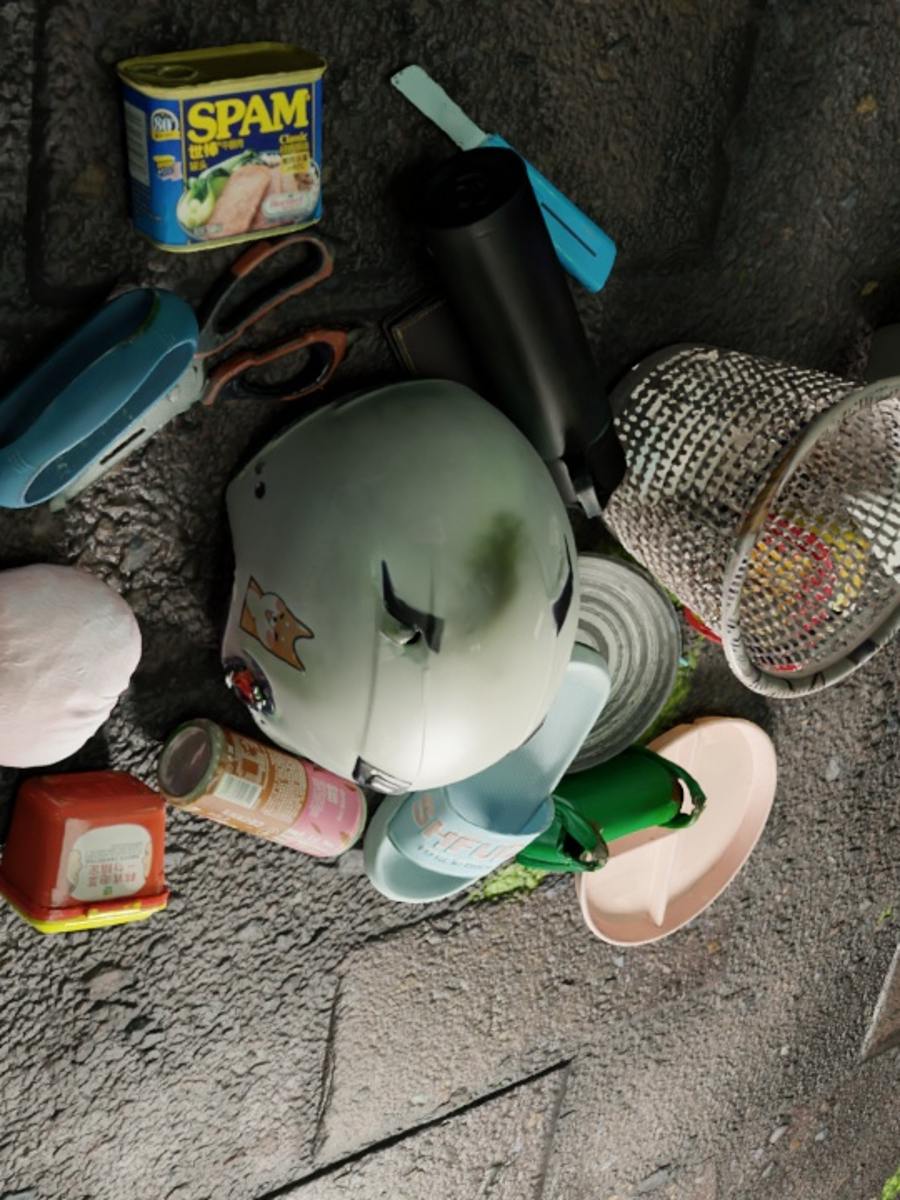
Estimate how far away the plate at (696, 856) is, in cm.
133.5
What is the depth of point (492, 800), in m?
1.044
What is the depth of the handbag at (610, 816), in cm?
117.2
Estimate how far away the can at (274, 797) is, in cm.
99.5
